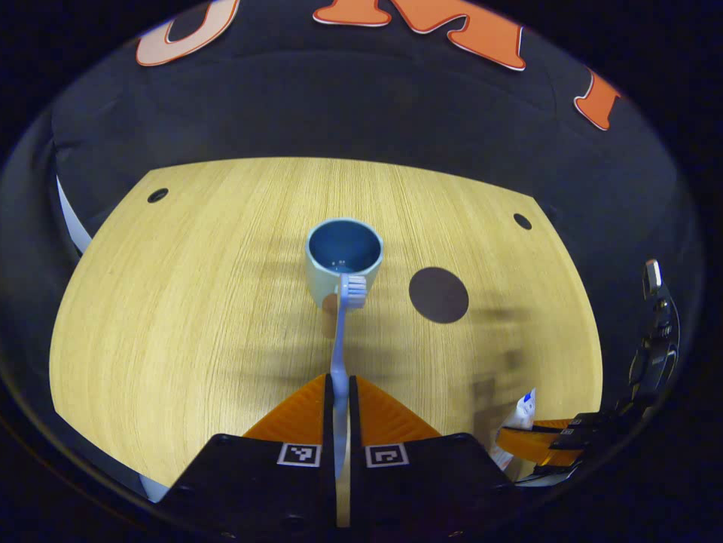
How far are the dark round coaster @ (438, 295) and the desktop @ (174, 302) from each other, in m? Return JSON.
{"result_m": 0.417}
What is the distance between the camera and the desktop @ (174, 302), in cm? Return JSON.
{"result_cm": 28.0}
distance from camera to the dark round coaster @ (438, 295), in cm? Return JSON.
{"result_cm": 36.6}
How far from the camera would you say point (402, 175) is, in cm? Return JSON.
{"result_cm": 54.4}
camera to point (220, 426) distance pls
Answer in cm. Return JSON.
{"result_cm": 19.9}
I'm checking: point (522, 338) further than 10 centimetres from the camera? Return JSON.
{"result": true}
